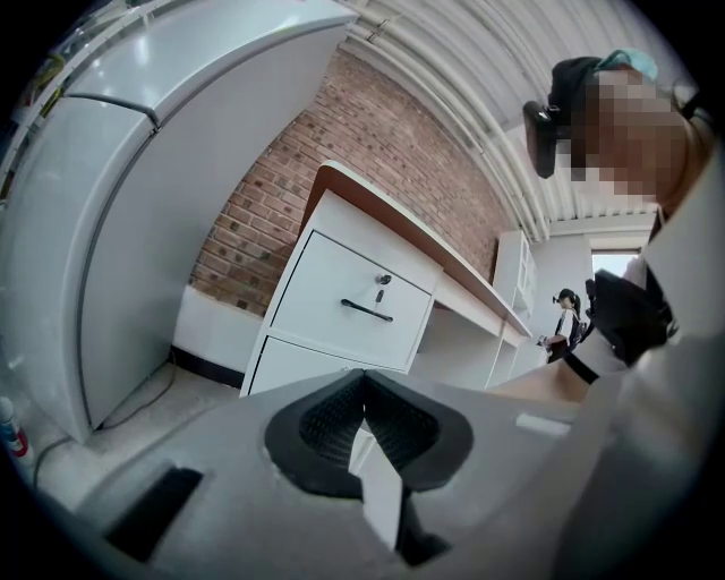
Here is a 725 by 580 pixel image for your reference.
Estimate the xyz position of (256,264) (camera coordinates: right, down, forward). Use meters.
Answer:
(-0.481, -0.094, 0.691)

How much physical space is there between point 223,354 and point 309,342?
634 mm

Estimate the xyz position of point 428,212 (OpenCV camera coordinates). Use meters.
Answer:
(0.479, -0.539, 1.158)

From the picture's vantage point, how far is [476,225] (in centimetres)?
147.8

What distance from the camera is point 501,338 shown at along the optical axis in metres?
0.607

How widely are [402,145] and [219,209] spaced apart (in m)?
1.239

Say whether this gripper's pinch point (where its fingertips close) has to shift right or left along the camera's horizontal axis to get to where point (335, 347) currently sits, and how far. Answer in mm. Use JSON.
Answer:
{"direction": "left", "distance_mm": 59}

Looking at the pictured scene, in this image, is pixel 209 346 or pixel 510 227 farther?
pixel 510 227

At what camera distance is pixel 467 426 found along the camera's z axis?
42 mm

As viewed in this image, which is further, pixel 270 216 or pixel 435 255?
pixel 270 216

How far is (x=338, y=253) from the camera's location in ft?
0.968

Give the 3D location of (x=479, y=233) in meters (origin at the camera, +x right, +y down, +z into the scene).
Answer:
(1.187, -0.529, 1.515)

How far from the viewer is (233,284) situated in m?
0.648

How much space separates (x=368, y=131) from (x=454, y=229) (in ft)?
3.283

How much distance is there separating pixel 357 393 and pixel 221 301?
821 mm

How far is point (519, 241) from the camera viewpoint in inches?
55.96

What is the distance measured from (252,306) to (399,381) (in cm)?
80.0

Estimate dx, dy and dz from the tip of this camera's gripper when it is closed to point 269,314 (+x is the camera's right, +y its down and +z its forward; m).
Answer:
(-0.159, -0.007, 0.139)

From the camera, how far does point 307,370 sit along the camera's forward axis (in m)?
0.278

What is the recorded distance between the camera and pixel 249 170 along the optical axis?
63.5 centimetres

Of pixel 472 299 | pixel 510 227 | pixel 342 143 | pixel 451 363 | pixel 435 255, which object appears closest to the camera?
pixel 435 255

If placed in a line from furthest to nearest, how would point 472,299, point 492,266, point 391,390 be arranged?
point 492,266 → point 472,299 → point 391,390

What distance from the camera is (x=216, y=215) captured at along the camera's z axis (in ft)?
1.779

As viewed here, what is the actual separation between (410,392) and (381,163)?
1222 millimetres

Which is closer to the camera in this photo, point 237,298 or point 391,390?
point 391,390

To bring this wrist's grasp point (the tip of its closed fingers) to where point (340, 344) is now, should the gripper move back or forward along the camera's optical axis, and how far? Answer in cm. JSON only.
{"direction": "forward", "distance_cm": 19.4}

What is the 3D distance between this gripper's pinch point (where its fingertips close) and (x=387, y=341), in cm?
25.2
